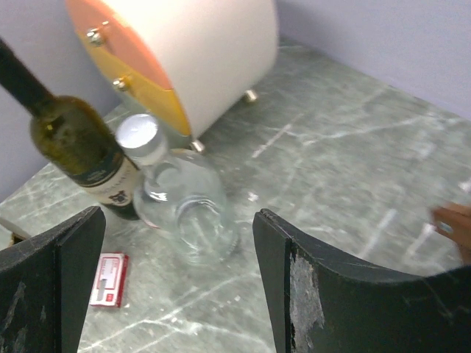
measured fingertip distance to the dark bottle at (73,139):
21.5 cm.
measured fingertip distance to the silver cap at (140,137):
10.6 cm.
